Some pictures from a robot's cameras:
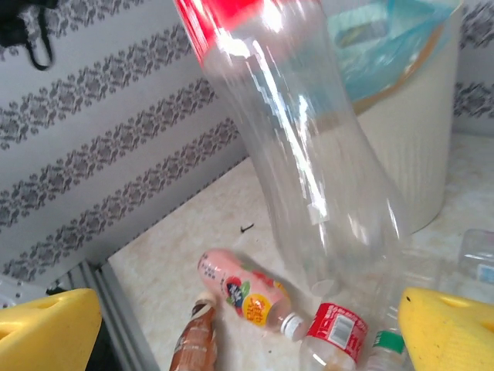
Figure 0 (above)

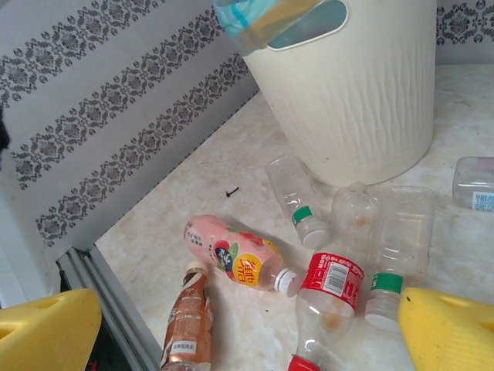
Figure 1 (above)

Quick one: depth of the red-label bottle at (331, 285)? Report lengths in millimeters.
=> roughly 316mm
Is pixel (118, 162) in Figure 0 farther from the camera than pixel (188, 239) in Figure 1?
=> yes
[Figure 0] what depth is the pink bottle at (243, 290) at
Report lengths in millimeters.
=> roughly 426mm
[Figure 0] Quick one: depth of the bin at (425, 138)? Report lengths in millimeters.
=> roughly 371mm
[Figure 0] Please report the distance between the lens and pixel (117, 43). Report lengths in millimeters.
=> roughly 656mm
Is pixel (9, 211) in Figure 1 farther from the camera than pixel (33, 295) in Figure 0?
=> no
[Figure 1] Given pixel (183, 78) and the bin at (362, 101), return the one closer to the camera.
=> the bin at (362, 101)
